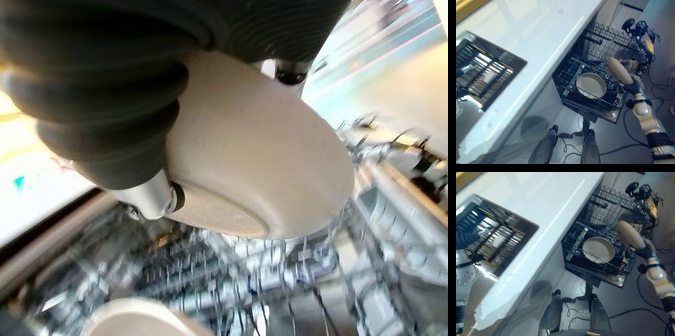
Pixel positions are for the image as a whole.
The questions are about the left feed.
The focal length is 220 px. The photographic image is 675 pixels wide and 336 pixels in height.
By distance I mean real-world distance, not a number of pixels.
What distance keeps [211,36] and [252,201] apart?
65 millimetres

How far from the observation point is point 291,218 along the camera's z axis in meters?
0.111

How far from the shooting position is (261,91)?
79mm

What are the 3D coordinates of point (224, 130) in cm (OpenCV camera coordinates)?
(0.4, -1.8, 8.3)

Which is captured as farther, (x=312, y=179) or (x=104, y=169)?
(x=312, y=179)

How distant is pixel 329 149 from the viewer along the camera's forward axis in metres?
0.097

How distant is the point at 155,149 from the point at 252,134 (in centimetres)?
3.7

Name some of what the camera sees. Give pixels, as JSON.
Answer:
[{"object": "plate", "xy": [133, 318]}]

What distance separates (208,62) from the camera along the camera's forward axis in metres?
0.072

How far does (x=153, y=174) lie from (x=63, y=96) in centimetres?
3.8

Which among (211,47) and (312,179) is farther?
(312,179)

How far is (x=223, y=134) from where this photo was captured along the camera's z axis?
83mm

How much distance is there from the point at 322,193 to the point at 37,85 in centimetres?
11.2

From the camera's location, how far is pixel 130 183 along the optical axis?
3.08 inches

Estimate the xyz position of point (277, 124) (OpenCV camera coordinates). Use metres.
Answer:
(0.025, -0.021, 0.085)

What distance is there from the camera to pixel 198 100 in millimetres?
78

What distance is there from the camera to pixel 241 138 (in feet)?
0.278

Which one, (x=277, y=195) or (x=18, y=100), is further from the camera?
(x=277, y=195)
